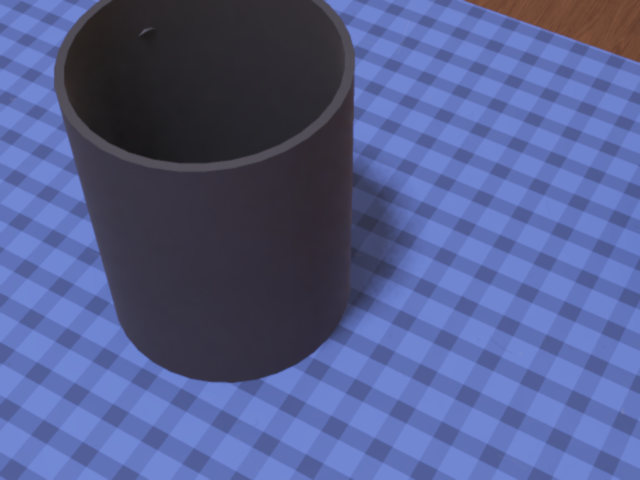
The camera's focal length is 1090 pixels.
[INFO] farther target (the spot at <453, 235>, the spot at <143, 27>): the spot at <453, 235>
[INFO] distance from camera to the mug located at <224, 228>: 323 mm
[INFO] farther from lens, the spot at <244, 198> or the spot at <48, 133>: the spot at <48, 133>
